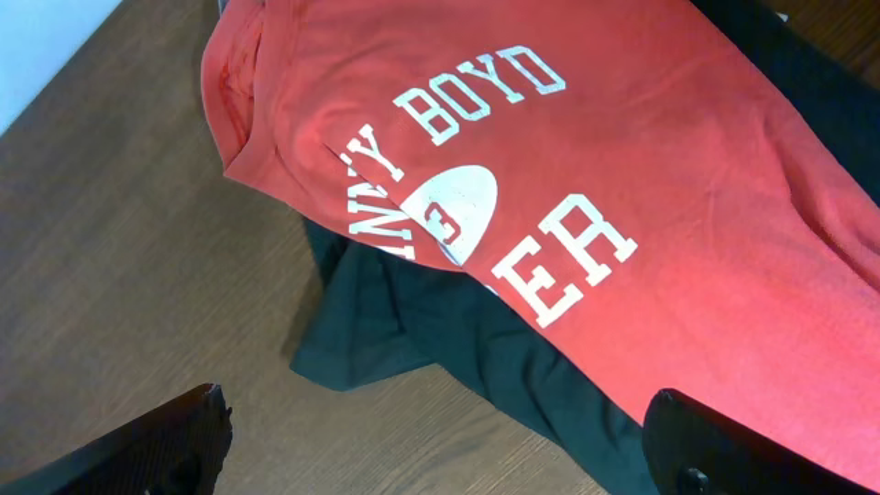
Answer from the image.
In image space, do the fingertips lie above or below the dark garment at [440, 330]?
The fingertips appear below the dark garment at [440, 330] in the image.
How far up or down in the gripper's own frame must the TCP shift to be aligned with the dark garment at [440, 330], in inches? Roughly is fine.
The gripper should go 4 inches down.
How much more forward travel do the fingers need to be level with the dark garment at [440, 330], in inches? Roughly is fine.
Close to 7 inches.
